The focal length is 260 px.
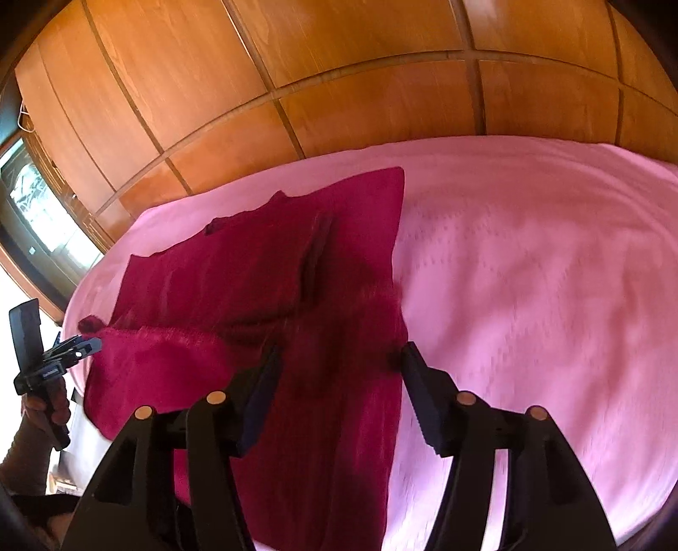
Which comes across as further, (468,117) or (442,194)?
(468,117)

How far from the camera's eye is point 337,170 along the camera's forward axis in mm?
395

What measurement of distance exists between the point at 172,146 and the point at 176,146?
1.7cm

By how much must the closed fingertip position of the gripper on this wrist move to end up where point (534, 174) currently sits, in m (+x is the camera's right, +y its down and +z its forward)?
(0.262, -0.178, 0.120)

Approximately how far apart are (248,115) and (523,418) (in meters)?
0.614

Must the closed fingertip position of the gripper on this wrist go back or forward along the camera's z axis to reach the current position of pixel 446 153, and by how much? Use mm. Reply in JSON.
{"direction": "forward", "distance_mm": 203}

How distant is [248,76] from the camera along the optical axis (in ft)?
1.245

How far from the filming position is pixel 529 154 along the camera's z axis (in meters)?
0.285

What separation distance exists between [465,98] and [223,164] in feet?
1.851

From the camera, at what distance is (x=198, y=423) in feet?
0.196

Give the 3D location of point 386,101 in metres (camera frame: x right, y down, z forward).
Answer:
(0.092, -0.330, 0.390)

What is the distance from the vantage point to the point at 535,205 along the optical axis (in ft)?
0.667

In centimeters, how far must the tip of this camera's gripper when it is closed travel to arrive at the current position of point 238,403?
6.5

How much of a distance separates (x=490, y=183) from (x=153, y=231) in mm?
724

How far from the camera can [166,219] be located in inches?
22.35

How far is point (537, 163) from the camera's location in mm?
264

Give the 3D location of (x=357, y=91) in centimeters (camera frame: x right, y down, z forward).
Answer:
(4.0, -34.8, 38.5)

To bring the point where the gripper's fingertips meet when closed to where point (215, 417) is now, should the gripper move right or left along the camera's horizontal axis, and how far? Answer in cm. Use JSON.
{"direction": "left", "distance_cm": 3.7}

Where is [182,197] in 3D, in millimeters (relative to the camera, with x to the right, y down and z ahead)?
(-472, -256, 674)

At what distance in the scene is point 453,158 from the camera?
31.2 cm

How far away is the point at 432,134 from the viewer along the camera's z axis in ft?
1.379

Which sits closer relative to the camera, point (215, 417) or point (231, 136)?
point (215, 417)

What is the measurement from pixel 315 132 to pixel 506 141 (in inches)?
14.43

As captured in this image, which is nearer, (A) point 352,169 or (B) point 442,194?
(B) point 442,194

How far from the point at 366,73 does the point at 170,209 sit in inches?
23.94

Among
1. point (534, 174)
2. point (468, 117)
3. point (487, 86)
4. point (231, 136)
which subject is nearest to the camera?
point (534, 174)

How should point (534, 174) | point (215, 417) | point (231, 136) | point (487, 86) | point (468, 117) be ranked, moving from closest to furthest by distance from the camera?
point (215, 417) < point (534, 174) < point (487, 86) < point (468, 117) < point (231, 136)
